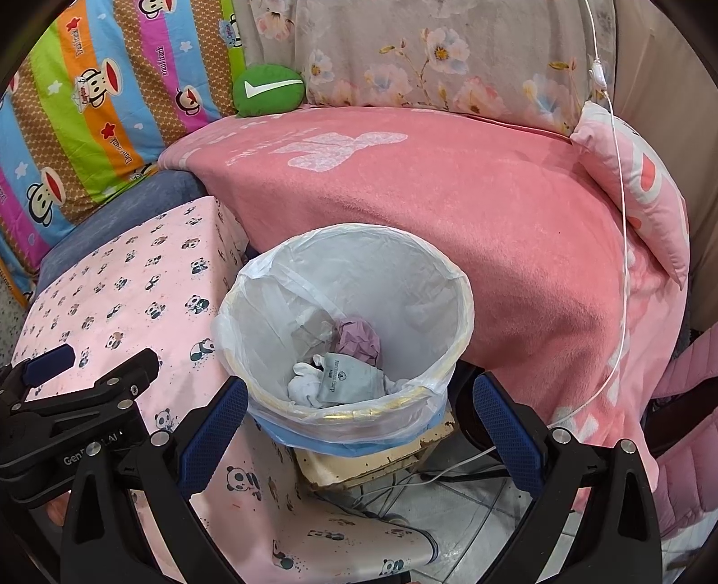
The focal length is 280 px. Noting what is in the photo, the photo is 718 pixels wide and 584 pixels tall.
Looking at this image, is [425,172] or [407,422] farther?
[425,172]

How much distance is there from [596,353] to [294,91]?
4.590ft

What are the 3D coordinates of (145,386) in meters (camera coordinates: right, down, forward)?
(-0.110, 0.047, 0.107)

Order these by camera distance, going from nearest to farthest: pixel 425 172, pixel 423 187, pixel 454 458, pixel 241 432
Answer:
pixel 241 432 < pixel 423 187 < pixel 425 172 < pixel 454 458

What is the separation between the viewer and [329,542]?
17.7 centimetres

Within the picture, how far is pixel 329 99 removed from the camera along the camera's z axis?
3.371 ft

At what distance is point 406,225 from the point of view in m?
0.330

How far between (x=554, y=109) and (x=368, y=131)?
0.566 m

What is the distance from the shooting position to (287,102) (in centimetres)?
104.2

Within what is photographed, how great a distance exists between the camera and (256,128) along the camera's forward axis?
793 mm

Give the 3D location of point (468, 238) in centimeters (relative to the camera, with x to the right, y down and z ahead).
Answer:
(12.1, -6.0, 29.0)

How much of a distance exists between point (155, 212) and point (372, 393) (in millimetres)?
822

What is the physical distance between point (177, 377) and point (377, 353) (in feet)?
0.969

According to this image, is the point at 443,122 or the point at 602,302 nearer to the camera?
the point at 602,302

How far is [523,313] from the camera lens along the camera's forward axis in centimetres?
27.1

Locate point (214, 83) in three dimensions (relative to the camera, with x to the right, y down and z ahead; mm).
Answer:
(-661, -964, 884)

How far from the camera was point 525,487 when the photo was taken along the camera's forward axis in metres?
0.057

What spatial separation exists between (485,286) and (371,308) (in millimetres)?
183

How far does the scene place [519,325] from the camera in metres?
0.282

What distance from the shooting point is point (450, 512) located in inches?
24.95

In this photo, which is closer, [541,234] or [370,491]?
[541,234]

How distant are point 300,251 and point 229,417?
0.271 meters

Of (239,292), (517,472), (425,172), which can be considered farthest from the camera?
(425,172)
